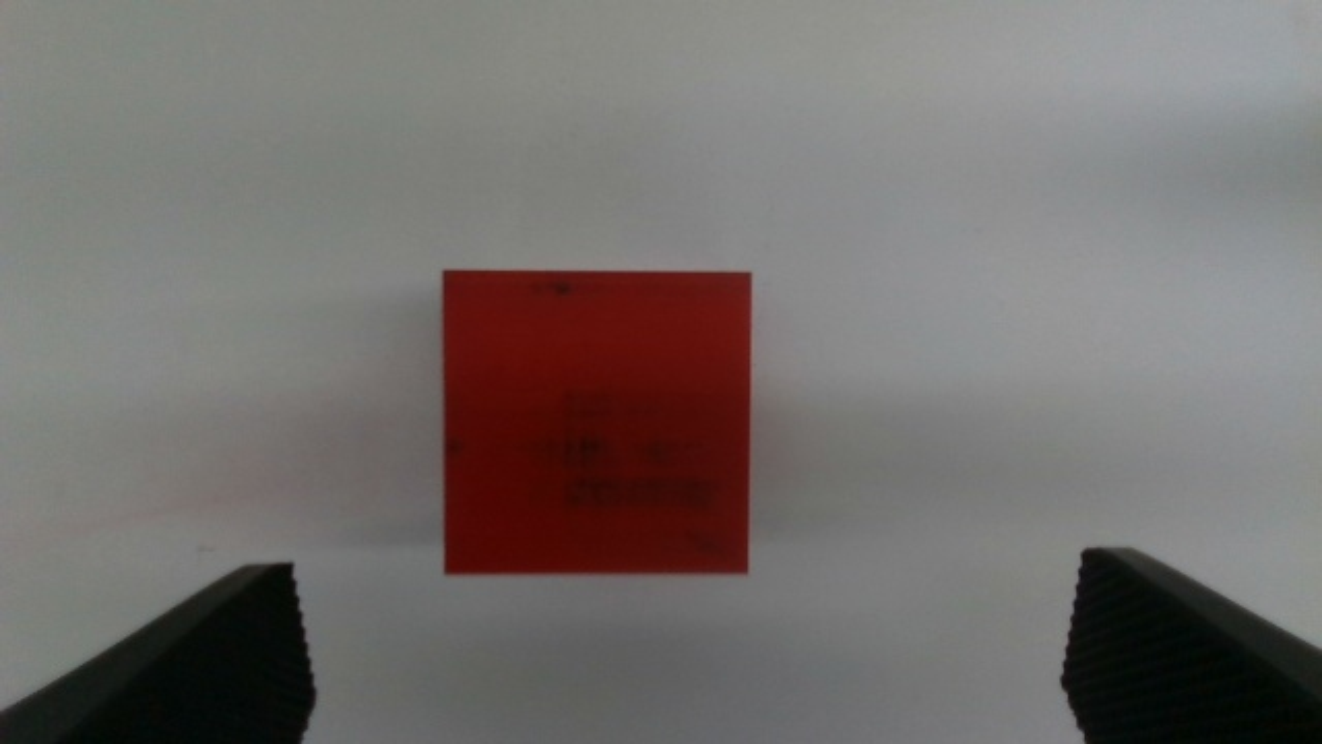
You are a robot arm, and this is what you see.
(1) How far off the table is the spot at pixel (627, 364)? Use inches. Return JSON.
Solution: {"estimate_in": 2.2}
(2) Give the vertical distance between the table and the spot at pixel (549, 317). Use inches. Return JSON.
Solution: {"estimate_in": 2.2}
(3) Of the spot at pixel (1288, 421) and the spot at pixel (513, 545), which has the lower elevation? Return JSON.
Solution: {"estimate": "spot at pixel (1288, 421)"}
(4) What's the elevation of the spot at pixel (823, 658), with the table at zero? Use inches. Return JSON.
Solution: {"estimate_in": 0.0}
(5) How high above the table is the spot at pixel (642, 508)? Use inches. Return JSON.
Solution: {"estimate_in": 2.2}
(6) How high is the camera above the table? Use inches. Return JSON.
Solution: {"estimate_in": 8.1}
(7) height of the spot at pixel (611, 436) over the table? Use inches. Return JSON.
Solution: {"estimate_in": 2.2}
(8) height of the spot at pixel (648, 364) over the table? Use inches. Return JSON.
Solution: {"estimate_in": 2.2}
